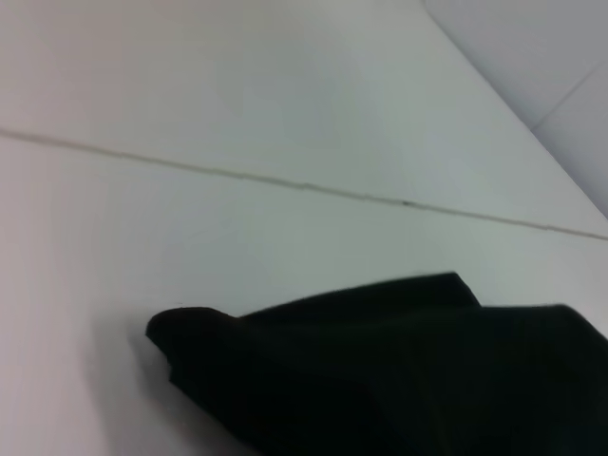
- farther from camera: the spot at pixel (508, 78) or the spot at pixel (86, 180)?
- That's the spot at pixel (508, 78).
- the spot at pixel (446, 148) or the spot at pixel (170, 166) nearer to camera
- The nearer one is the spot at pixel (170, 166).
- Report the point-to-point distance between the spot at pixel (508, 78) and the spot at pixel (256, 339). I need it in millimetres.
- Somewhere around 810 mm.
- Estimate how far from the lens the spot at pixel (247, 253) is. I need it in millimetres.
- It's roughly 308 mm from the lens.
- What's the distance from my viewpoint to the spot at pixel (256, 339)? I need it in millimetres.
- Depth: 246 mm.
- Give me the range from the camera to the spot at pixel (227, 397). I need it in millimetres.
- The depth is 228 mm.
